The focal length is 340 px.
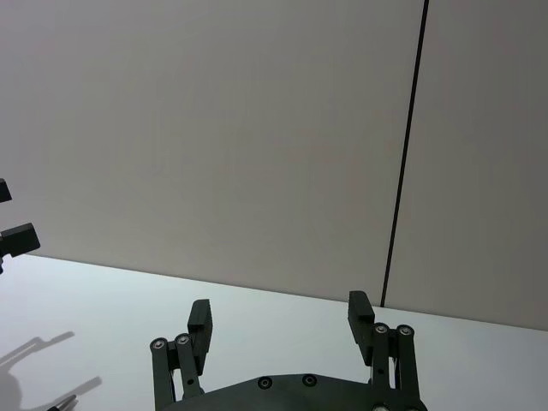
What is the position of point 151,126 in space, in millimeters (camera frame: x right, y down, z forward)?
(-150, -99, 417)

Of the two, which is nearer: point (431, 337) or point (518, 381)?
point (518, 381)

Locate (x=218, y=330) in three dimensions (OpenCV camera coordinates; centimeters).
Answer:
(-6.1, 14.3, 38.8)

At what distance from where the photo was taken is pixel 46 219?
527 mm

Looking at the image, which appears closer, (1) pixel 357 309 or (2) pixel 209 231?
(1) pixel 357 309

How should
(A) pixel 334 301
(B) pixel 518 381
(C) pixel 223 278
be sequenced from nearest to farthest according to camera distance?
(B) pixel 518 381
(A) pixel 334 301
(C) pixel 223 278

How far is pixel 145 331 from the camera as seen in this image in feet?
1.28

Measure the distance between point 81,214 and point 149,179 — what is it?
0.469ft

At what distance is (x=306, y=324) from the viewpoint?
391 mm

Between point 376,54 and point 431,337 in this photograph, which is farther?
point 431,337

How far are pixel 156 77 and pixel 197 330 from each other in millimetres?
336

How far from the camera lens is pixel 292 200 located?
402 millimetres

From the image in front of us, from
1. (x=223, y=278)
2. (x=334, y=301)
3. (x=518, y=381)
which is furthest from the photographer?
(x=223, y=278)

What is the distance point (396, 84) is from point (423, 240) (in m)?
0.17

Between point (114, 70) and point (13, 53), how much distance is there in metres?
0.15

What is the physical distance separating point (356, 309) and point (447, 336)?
0.28m

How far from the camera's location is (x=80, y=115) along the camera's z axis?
0.44m

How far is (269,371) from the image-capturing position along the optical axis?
334 millimetres

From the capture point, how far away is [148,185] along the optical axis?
451mm

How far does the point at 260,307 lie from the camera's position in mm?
420

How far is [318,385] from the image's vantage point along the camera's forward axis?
0.328ft

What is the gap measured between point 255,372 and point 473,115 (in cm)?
32.7

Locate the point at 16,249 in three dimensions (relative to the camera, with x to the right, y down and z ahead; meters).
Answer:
(-0.176, 0.030, 0.230)
